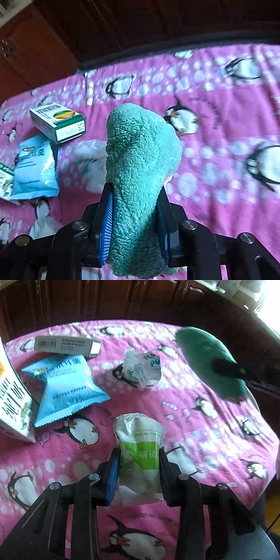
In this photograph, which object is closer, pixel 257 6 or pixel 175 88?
pixel 175 88

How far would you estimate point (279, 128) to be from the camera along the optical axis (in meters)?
0.159

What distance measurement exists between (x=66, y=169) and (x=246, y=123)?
0.765 feet

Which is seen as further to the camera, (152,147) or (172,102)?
(172,102)

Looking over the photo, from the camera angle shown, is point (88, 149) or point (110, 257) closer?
point (110, 257)

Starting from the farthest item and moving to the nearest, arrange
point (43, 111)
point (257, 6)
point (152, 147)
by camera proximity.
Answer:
1. point (257, 6)
2. point (43, 111)
3. point (152, 147)

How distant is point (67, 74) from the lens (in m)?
1.257

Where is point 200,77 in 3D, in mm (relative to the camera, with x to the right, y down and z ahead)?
(83, -84, 238)

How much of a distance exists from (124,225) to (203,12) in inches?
46.95

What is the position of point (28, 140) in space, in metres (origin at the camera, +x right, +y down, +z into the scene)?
(-0.187, 0.002, 0.282)

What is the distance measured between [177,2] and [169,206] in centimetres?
115.0

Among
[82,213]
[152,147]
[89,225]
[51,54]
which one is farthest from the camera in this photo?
[51,54]

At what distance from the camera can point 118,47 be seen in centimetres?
122.2

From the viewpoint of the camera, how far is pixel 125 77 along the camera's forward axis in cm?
30.3

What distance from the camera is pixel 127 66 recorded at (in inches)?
12.55

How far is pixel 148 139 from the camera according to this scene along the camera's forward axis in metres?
0.120

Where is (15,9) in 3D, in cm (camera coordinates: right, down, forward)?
(-75.6, -81.3, 77.6)

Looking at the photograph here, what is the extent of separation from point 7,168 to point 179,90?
0.270 metres

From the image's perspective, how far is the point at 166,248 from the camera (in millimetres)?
68

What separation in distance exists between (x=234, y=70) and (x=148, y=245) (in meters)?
0.233

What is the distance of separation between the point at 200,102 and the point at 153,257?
0.595 feet

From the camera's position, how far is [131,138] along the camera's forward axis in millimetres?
126

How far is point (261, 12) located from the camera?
766 millimetres
